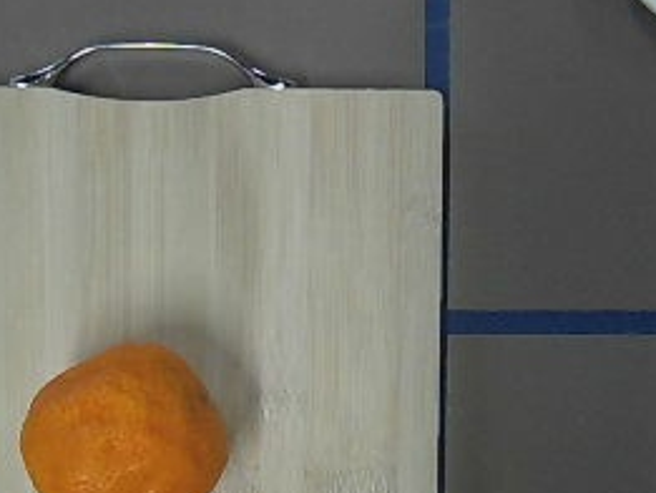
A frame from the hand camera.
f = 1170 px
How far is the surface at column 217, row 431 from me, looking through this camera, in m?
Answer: ~0.444 metres
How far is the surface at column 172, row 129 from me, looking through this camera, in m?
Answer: ~0.483 metres
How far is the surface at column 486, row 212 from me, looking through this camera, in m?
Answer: ~0.487 metres
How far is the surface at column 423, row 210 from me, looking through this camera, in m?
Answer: ~0.479 metres
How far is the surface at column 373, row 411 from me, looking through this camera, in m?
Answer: ~0.480 metres
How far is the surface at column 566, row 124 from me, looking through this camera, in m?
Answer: ~0.486 metres
